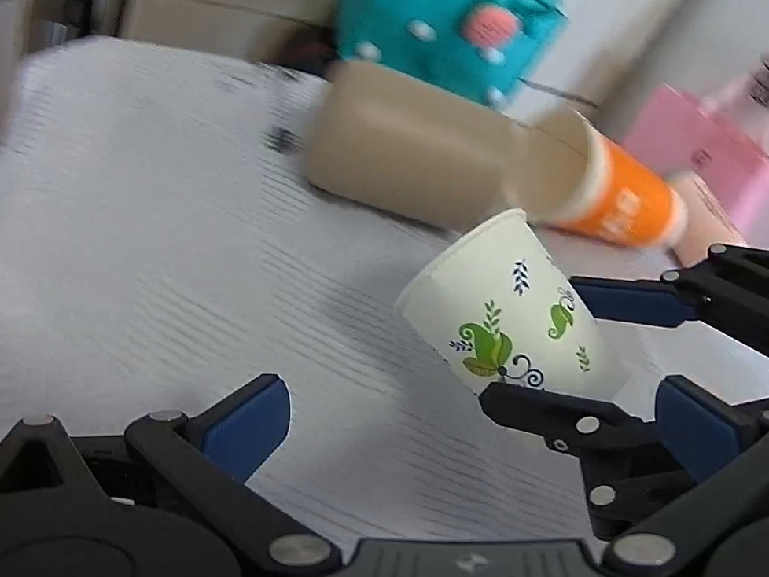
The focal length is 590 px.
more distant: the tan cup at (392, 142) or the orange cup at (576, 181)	orange cup
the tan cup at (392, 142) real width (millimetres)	73
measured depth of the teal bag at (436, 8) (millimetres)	745
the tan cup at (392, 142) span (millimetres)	105
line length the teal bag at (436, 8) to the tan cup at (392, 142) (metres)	0.523
